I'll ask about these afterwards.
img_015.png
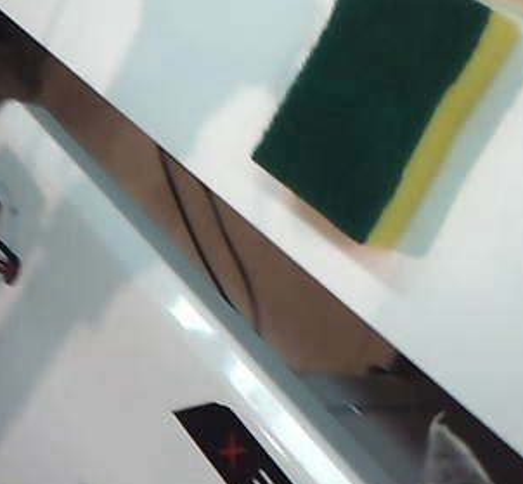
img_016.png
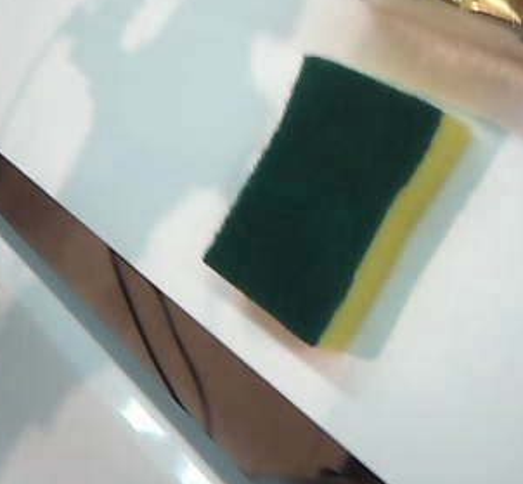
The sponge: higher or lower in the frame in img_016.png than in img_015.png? Lower
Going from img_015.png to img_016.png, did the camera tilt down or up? Up
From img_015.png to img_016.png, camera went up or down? Up
